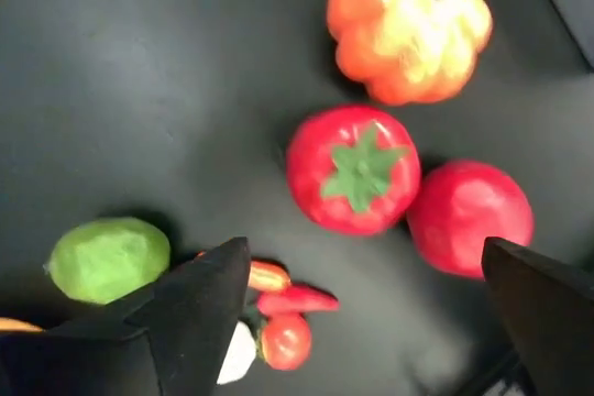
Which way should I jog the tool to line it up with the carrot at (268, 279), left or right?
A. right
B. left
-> B
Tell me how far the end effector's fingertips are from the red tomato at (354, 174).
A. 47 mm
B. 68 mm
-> B
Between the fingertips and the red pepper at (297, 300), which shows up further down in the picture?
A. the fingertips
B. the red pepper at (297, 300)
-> B
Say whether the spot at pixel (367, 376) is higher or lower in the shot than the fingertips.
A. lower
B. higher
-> A
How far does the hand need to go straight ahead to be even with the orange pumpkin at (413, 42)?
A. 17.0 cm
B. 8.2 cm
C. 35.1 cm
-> B
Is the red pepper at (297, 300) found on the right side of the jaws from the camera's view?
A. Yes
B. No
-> B
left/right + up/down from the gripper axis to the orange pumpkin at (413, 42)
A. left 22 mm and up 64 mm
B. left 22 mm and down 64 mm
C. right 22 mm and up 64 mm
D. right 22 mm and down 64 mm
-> C
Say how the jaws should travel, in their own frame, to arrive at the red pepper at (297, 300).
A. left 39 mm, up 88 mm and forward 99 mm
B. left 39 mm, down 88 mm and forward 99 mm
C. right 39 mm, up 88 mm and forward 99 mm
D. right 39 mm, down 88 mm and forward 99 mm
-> B
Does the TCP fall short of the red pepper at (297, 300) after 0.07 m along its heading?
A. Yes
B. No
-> A
